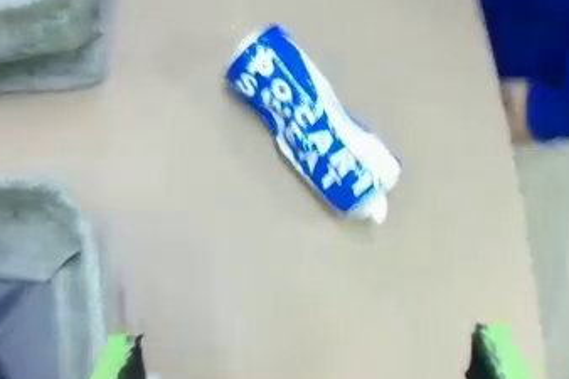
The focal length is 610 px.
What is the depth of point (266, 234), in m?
0.392
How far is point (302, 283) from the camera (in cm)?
38.9
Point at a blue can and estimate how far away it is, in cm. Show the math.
Location: (342, 160)
Opposite edges: (241, 44), (386, 210)
Span in pixels = √((386 − 241)² + (210 − 44)²) = 220 px
True span ≈ 13.8 cm
Distance from the camera = focal length × true span / span in pixels = 610 × 13.8 / 220 = 38.3 cm
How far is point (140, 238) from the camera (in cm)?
36.9
